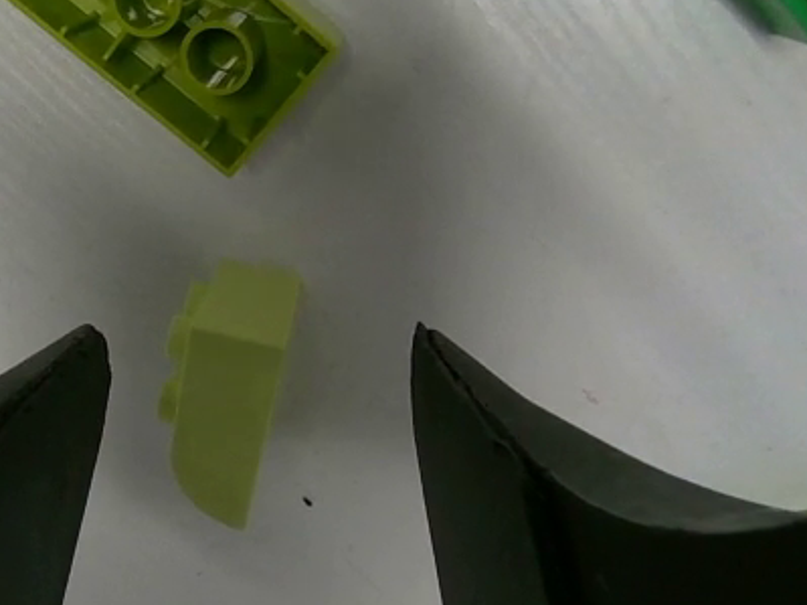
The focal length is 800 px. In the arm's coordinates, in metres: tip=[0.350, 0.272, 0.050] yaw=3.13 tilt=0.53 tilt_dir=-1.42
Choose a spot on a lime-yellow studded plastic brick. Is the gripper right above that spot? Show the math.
Lime-yellow studded plastic brick: pixel (231, 336)
Where the gripper would land: (263, 328)
Offset right in the picture ≈ -0.006 m
Offset up in the picture ≈ 0.000 m
Picture right, in the arm's axes = (cos(yaw), sin(yaw)) = (cos(3.13), sin(3.13)) = (-1.000, 0.012)
Picture up, in the arm's axes = (-sin(yaw), cos(yaw)) = (-0.012, -1.000)
Move = offset right × picture right + offset up × picture up = -0.006 × (-1.000, 0.012) + 0.000 × (-0.012, -1.000) = (0.006, 0.000) m
New position = tip + move = (0.350, 0.272) + (0.006, 0.000) = (0.356, 0.272) m
Length of the move = √(0.006² + 0.000²) = 0.006 m
Lined up (within 0.02 m)? 0.006 < 0.02, so yes
